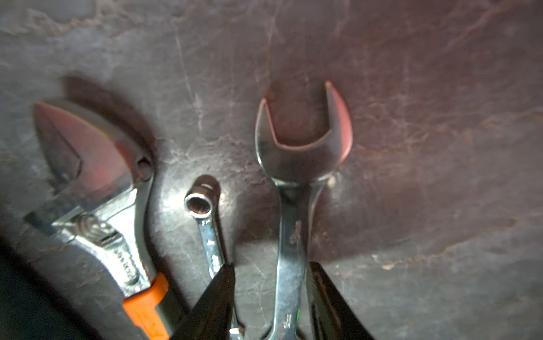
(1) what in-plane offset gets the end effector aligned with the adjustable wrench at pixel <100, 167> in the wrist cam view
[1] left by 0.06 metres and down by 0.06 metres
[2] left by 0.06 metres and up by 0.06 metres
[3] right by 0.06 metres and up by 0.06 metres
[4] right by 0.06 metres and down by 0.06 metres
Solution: 2
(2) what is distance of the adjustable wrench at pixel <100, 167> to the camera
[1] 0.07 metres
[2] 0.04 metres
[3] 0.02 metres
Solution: 1
